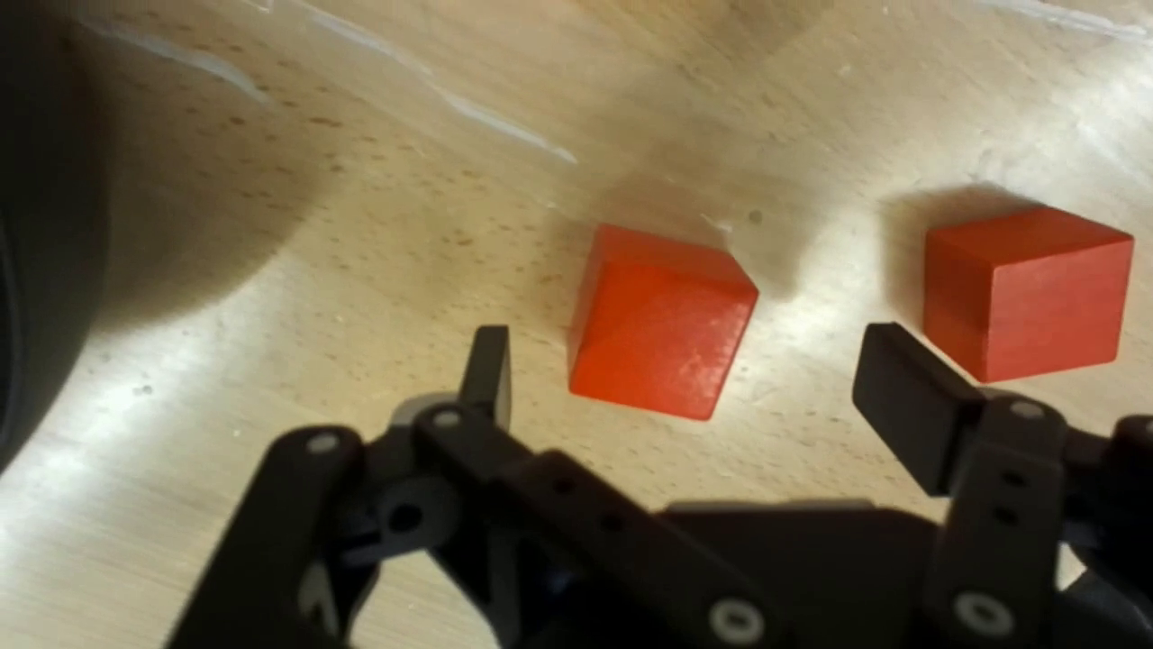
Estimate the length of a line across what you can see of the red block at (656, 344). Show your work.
True span ≈ 4.3 cm
Endpoints: (642, 408), (681, 240)
Span in the image = √((681 − 642)² + (408 − 240)²) = 172 px
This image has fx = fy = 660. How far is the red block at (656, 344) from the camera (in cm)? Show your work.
Distance from the camera = focal length × true span / span in the image = 660 × 4.3 / 172 = 16.5 cm
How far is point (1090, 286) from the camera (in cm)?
15.1
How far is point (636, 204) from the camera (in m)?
0.169
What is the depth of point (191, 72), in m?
0.153
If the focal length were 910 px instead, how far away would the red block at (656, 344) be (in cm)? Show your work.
Distance from the camera = focal length × true span / span in the image = 910 × 4.3 / 172 = 22.8 cm
